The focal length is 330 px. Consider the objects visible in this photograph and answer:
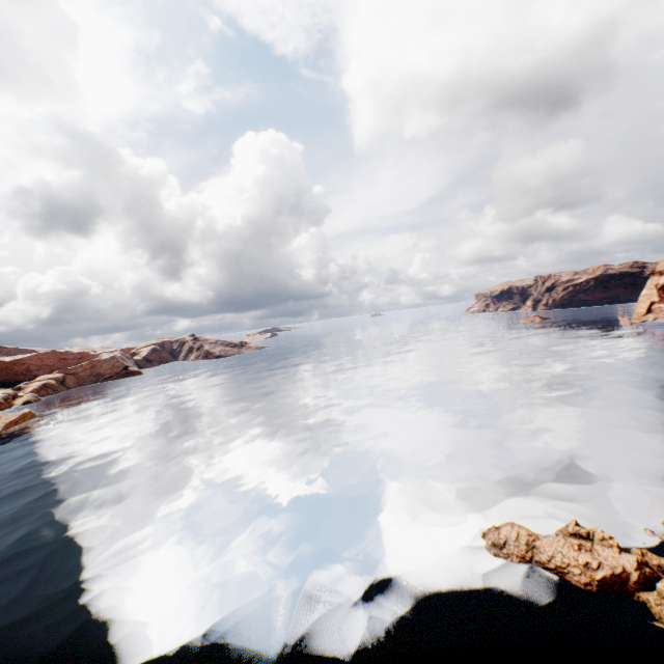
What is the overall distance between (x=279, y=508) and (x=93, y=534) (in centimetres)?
1195

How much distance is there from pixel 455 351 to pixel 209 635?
66.2 meters

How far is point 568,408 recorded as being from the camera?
31109 millimetres

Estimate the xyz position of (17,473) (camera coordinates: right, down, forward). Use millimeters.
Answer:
(-32099, 14436, 33844)

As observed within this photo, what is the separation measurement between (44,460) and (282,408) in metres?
26.8

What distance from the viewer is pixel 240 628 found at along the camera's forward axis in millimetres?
13297

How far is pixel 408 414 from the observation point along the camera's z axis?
35.5 meters

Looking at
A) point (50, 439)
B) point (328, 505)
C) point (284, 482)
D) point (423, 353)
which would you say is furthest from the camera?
point (423, 353)

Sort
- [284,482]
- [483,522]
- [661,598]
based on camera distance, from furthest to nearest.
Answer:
[284,482] > [483,522] > [661,598]

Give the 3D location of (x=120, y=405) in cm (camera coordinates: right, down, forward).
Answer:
(-3963, 1373, 6231)

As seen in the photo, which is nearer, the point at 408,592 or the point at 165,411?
the point at 408,592

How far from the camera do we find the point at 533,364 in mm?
49781

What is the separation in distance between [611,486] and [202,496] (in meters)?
26.0

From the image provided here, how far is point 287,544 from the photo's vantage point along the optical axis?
1781 centimetres

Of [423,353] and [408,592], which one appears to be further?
[423,353]

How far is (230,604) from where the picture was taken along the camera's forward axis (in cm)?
1449

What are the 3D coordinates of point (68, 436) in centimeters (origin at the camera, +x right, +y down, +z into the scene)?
(-3602, 1428, 4547)

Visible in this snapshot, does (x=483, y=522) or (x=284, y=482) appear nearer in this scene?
(x=483, y=522)

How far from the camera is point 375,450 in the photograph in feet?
91.0

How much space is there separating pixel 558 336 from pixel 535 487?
209 feet

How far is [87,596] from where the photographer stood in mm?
16062

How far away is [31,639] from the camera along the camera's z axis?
14.1 metres

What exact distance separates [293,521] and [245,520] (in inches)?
124
